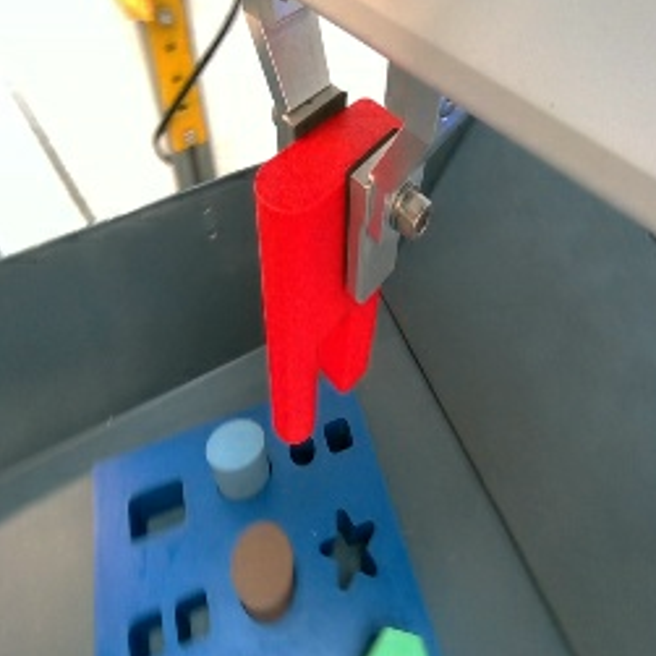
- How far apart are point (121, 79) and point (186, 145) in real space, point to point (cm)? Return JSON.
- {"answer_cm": 6.6}
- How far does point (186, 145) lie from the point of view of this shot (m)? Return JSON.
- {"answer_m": 0.372}
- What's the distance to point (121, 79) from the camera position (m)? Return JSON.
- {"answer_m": 0.350}
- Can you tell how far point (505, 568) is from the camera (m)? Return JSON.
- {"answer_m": 0.365}
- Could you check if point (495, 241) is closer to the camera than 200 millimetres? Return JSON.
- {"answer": false}
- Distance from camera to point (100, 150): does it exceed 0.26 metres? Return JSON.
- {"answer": true}
